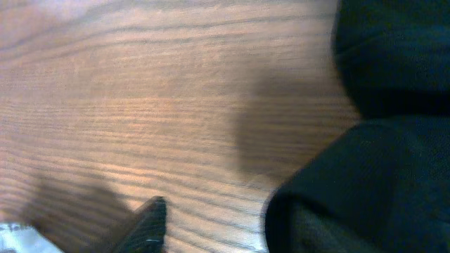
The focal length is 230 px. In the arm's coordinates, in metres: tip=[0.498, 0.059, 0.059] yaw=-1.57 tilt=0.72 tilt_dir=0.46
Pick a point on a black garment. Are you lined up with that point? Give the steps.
Black garment: at (363, 203)
Where the gripper would land if lowered straight down: (260, 192)
Error right in the picture: about 0.053 m
Error up in the picture: about 0.004 m
Picture right, in the arm's axes = (cos(yaw), sin(yaw)) = (cos(-1.57), sin(-1.57)) = (0.001, -1.000)
Picture up, in the arm's axes = (-sin(yaw), cos(yaw)) = (1.000, 0.001)
Move = error right * picture right + error up * picture up = 0.053 * (0.001, -1.000) + 0.004 * (1.000, 0.001) = (0.004, -0.053) m
Target = tip + move = (0.498, 0.059) + (0.004, -0.053) = (0.502, 0.006) m
Distance to move = sqrt(0.004^2 + (-0.053)^2) = 0.053 m
Lined up (within 0.02 m)? 0.053 >= 0.02, so no
